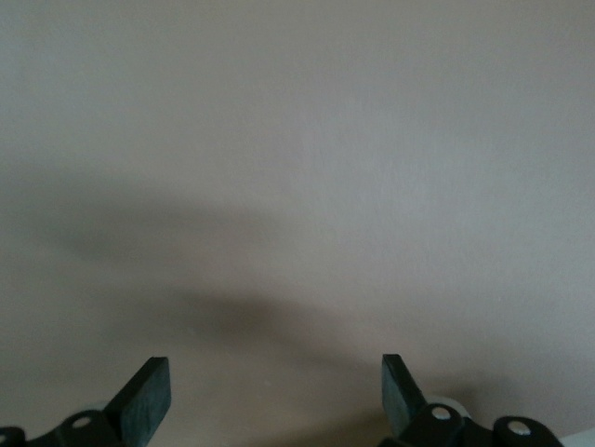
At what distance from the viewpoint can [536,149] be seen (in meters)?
0.257

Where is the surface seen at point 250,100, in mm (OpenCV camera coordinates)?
(-32, -82, 232)

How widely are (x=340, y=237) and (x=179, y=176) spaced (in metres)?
0.114

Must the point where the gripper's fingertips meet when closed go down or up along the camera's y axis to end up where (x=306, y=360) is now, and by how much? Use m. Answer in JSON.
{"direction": "down", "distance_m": 0.032}

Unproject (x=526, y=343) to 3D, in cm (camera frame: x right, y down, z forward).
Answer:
(17.3, 8.8, 27.3)

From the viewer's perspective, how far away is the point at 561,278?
10.65 inches

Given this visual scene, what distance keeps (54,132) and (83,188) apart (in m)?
0.037

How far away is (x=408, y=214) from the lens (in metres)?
0.252

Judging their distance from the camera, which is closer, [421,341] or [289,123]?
[289,123]

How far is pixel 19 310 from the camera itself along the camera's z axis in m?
0.230

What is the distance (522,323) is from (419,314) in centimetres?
8.3

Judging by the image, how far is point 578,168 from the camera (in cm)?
26.2

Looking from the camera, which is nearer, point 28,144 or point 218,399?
point 28,144

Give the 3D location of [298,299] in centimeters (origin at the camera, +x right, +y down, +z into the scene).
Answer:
(-0.1, 5.0, 25.0)

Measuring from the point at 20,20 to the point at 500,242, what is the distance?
342mm

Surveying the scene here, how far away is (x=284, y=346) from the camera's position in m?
0.253

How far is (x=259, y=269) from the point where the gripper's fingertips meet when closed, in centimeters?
8.9

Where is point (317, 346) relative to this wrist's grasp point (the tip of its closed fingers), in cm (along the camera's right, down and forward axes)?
(2.2, 2.2, 9.1)

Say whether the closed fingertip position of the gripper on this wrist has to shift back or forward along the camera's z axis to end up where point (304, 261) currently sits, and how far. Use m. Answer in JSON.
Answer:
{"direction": "forward", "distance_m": 0.083}

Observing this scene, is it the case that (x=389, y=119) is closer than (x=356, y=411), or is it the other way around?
(x=389, y=119)

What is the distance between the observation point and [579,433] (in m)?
0.287

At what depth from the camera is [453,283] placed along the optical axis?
0.261m

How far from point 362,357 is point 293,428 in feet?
0.238

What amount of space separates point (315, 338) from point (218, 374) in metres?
0.072

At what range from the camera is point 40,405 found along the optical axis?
23.8cm
